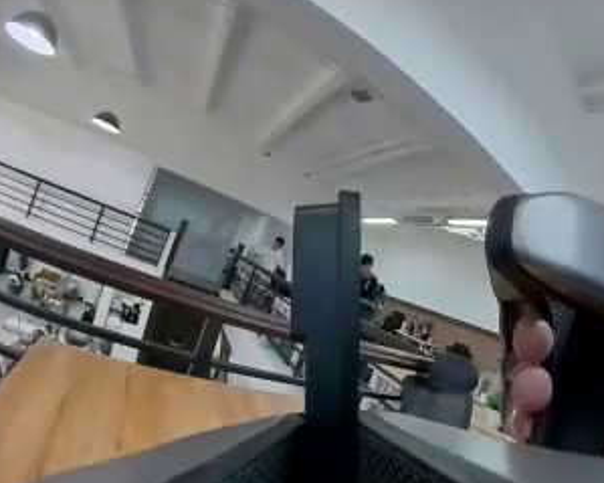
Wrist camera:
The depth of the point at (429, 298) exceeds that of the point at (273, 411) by 4.78 m.
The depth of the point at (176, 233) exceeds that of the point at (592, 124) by 3.91 m.
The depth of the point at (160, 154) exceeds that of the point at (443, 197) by 1.00 m.
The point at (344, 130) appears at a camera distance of 4.50 m.
